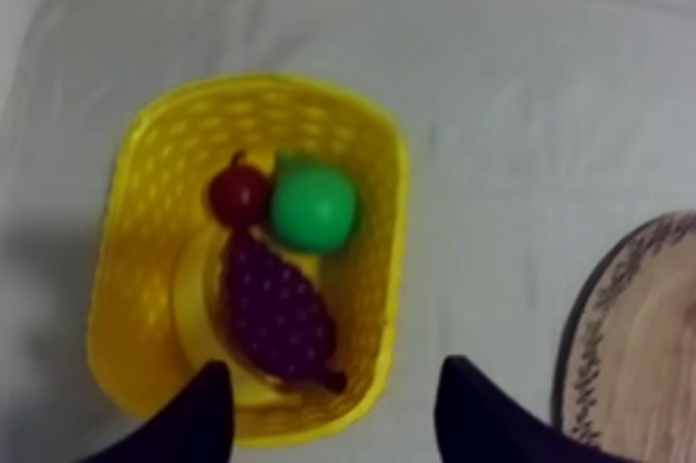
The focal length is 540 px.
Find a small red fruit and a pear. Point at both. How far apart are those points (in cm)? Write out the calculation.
Small red fruit: pixel (236, 196), depth ~ 39.5 cm
Pear: pixel (314, 210), depth ~ 38.0 cm
Offset across the image ~ 6.0 cm
Depth offset = 39.5 - 38.0 = 1.5 cm
Straight-line distance = sqrt(offset across the image**2 + depth offset**2) = sqrt(6.0**2 + 1.5**2) = 6.2 cm
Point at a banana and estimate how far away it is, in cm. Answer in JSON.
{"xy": [197, 296], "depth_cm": 39.9}
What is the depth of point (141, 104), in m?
0.462
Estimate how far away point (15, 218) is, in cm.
43.4
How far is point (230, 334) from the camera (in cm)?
37.6
